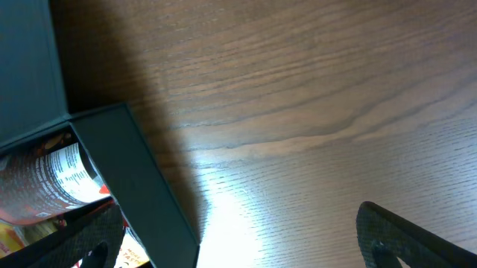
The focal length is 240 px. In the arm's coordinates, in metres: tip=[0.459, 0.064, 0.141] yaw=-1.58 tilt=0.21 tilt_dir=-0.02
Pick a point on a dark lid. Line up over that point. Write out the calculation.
Dark lid: at (33, 109)
Spot straight below the gripper: (236, 134)
Error right in the picture ≈ -0.138 m
Error up in the picture ≈ 0.034 m
Picture right, in the arm's axes = (cos(yaw), sin(yaw)) = (cos(-1.58), sin(-1.58)) = (-0.009, -1.000)
Picture up, in the arm's axes = (-sin(yaw), cos(yaw)) = (1.000, -0.009)
Move = error right * picture right + error up * picture up = -0.138 * (-0.009, -1.000) + 0.034 * (1.000, -0.009) = (0.035, 0.138) m
Target = tip + move = (0.459, 0.064) + (0.035, 0.138) = (0.494, 0.202) m
Distance to move = sqrt(0.035^2 + 0.138^2) = 0.142 m
Already lined up (within 0.02 m)? 0.142 >= 0.02, so no
